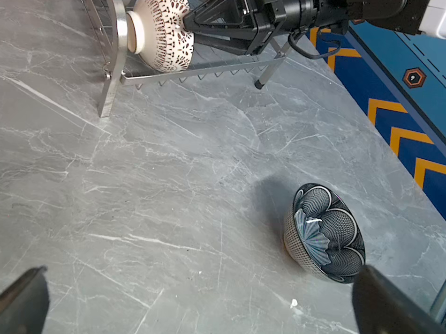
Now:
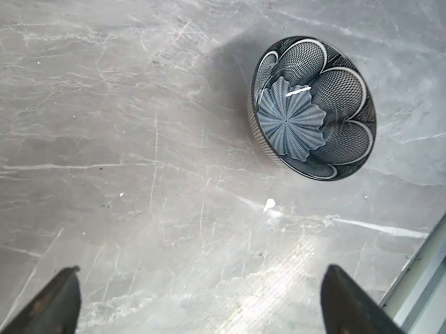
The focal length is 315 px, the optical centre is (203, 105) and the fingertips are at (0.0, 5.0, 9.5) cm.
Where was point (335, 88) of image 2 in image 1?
[335, 223]
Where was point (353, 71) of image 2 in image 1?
[348, 213]
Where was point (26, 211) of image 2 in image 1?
[141, 271]
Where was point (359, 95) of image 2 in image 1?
[352, 230]
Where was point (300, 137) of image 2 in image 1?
[314, 255]
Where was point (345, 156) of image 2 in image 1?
[346, 271]
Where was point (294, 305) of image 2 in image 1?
out of view
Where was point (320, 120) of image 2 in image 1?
[325, 245]
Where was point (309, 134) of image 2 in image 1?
[319, 254]
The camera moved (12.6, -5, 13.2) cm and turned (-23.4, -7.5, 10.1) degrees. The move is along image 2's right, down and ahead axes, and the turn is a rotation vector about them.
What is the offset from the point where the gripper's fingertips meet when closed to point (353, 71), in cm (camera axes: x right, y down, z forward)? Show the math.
Same point in image 1: (348, 213)
Lens distortion: small
With the camera's turn undone = (348, 213) rotated by (23.4, 7.5, -10.1) degrees = (401, 52)
Shift in x = 401 - 353 = 48 px
Pixels from centre = 401 - 203 = 198 px
Depth = (focal length * move right - pixels from centre * move ahead) / shift = (315 * 12.6 - 198 * 13.2) / 48 = (3969 - 2613.6) / 48 = 1355.4 / 48 = 28.2 cm
Right of the camera ≈ 13.5 cm
Down from the camera ≈ -2.9 cm
From the fingertips = (right, down, depth) - fingertips = (13.5, -2.9, 28.2) - (0.0, 5.0, 9.5) = (13.5, -7.9, 18.7) cm
If I closed now, would that point be between the fingertips? no
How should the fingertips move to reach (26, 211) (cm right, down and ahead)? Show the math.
Same point in image 1: (141, 271)
Lens distortion: small
With the camera's turn undone = (141, 271) rotated by (23.4, 7.5, -10.1) degrees = (204, 132)
Shift in x = 204 - 26 = 178 px
Pixels from centre = 204 - 203 = 1 px
Depth = (focal length * move right - pixels from centre * move ahead) / shift = (315 * 12.6 - 1 * 13.2) / 178 = (3969 - 13.2) / 178 = 3955.8 / 178 = 22.2 cm
Right of the camera ≈ -12.4 cm
Down from the camera ≈ 7.0 cm
From the fingertips = (right, down, depth) - fingertips = (-12.4, 7.0, 22.2) - (0.0, 5.0, 9.5) = (-12.4, 2.0, 12.7) cm
If I closed now, would that point be between the fingertips? no
